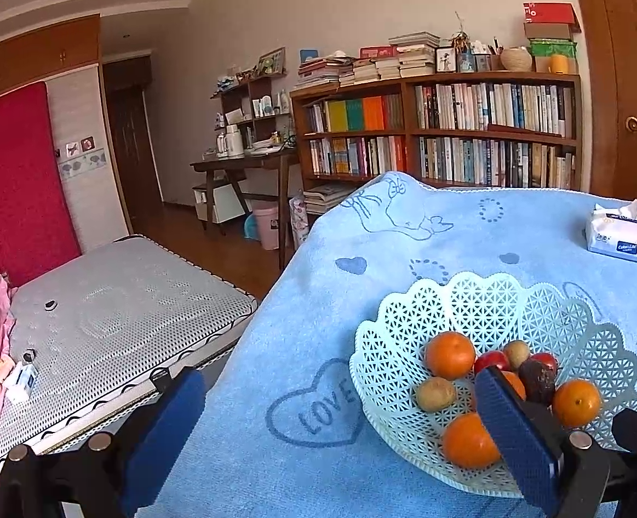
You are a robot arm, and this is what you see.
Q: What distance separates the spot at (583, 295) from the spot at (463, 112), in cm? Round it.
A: The spot at (463, 112) lies at a distance from the spot at (583, 295) of about 130 cm.
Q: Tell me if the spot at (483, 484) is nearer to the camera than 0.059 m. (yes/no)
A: No
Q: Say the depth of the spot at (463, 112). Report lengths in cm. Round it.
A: Measured from the camera, the spot at (463, 112) is 133 cm away.
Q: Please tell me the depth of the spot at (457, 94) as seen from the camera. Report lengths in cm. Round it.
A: Along the camera's viewing axis, the spot at (457, 94) is 132 cm out.
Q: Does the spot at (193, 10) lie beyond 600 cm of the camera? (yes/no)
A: No
